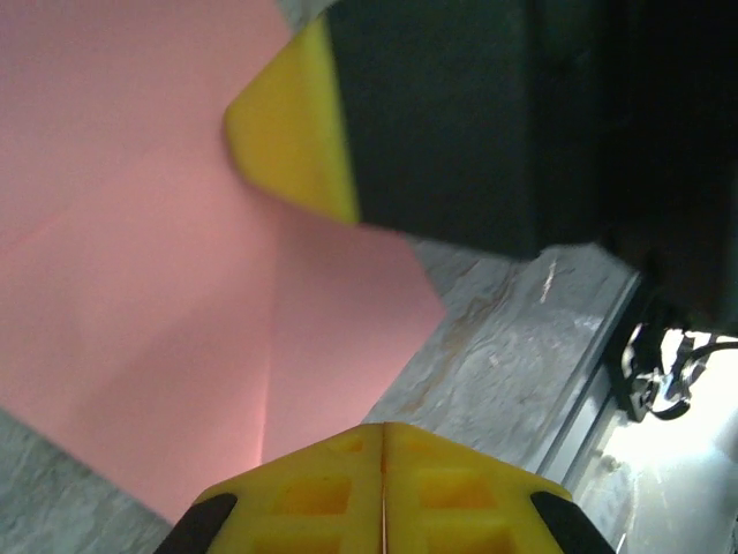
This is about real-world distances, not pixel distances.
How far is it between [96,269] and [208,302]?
0.025 meters

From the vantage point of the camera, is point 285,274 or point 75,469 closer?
point 75,469

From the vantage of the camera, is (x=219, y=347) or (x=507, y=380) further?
(x=507, y=380)

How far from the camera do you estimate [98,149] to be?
89mm

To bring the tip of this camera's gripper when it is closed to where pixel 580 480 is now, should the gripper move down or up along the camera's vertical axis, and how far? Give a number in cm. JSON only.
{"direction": "down", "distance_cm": 8.1}

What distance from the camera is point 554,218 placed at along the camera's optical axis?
0.274ft

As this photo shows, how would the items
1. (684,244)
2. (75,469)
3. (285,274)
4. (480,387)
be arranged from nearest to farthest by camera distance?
1. (684,244)
2. (75,469)
3. (285,274)
4. (480,387)

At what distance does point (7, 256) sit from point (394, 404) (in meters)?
0.112

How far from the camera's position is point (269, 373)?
0.120 meters

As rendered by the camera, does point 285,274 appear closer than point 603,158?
No

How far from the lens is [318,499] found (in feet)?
0.237

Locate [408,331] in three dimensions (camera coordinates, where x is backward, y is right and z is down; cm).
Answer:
(-15.2, 1.1, 1.8)

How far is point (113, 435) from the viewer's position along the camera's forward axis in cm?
9.7

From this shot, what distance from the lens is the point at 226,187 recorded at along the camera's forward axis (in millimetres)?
107

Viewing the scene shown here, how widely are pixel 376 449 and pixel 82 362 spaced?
63mm

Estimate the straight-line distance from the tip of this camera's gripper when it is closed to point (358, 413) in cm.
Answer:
5.0

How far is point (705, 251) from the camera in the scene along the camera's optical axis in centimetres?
6.1

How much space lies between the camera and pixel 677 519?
397 millimetres

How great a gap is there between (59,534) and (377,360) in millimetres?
88

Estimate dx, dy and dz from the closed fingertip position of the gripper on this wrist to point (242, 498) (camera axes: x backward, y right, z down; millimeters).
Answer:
(29, -20, -4)

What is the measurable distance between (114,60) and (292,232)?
5.3 centimetres

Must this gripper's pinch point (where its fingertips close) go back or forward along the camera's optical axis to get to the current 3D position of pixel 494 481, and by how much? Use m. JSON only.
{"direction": "back", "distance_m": 0.026}

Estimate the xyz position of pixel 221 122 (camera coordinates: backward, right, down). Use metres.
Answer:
(-0.104, -0.035, -0.036)

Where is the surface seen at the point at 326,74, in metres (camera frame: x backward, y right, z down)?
(-0.075, -0.008, -0.034)

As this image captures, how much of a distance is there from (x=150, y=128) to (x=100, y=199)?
18 millimetres

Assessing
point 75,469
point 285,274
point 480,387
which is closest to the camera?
point 75,469

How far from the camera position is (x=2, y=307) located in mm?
82
